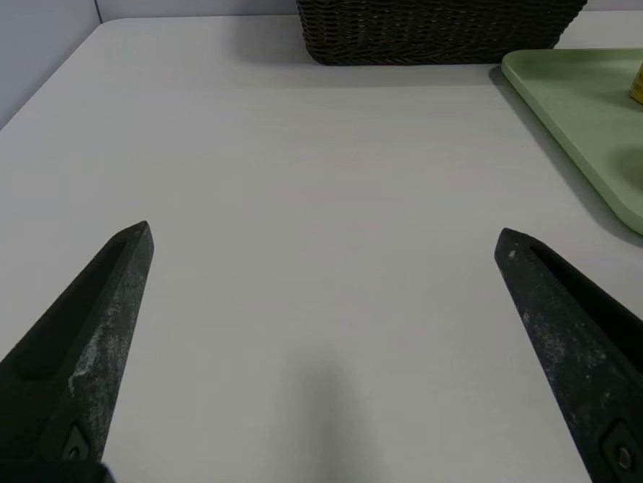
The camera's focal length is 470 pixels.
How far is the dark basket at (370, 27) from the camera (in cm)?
42.2
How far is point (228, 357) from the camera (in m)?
0.207
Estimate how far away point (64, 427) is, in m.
0.071
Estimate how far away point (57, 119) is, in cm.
37.5
